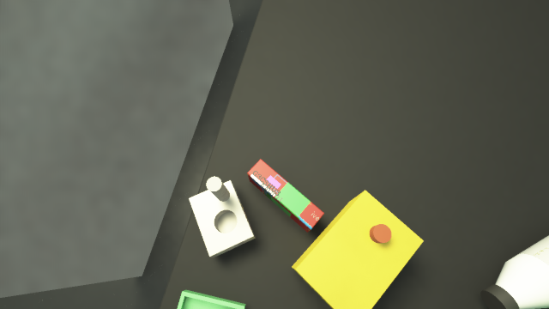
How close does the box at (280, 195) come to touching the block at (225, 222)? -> Approx. 2.0 cm
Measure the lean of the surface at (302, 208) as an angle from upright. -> Approx. 90°
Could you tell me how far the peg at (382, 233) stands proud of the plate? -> Approx. 1.2 cm
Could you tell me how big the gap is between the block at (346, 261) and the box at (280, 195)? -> Approx. 1.3 cm
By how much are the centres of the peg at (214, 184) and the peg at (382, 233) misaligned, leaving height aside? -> Approx. 16.4 cm
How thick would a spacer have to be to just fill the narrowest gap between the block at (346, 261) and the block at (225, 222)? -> Approx. 5.3 cm
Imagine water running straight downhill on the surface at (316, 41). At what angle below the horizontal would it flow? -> Approx. 0°
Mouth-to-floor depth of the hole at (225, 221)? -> Approx. 1.8 cm
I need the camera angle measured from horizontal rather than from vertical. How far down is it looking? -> Approx. 71°
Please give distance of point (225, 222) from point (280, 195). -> Approx. 7.4 cm
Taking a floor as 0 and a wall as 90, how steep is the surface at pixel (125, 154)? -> Approx. 90°
